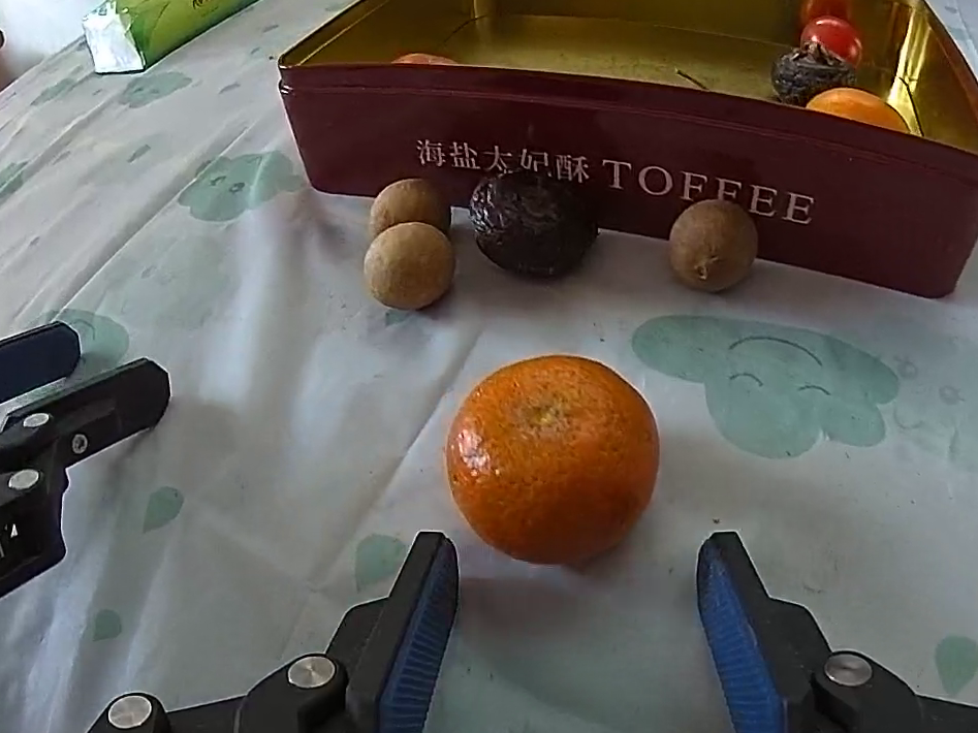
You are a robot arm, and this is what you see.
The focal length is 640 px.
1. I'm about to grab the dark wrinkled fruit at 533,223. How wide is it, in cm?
3.5 centimetres
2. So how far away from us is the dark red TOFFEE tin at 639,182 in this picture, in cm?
17.6 centimetres
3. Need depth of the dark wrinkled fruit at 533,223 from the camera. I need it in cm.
16.5 centimetres
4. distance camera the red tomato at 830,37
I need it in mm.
243 millimetres
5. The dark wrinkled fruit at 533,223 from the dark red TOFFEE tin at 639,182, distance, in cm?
3.5 centimetres
